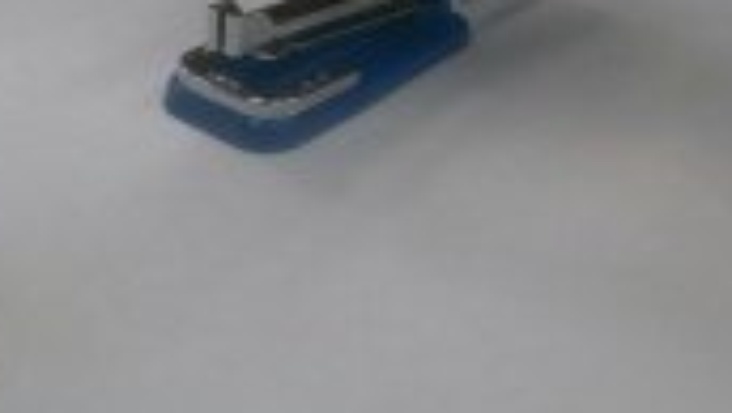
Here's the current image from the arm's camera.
**Of the two, the spot at column 593, row 317 and the spot at column 640, row 202, which one is farther back?**
spot at column 640, row 202

**distance from the spot at column 695, row 121 to the spot at column 593, row 317 in inches? Just the number.**
5.4

**the depth at the spot at column 295, row 61 in inches? Just the number.**
12.4

**Quick check: how far is the spot at column 670, row 291 from the spot at column 295, row 61 in inches? Just the number.**
5.5

**Does the spot at column 670, row 291 lie beyond 20 inches of the camera?**
no

**Tell me the distance from the viewpoint to the spot at column 695, row 121. (Unit: inches) Just the number.**
13.8

**For the log: distance between the spot at column 640, row 202 and the spot at column 657, row 244 in inches? Just the number.**
1.0

**How much distance separates the camera from the spot at column 491, row 334 in inches? Just the number.**
9.3

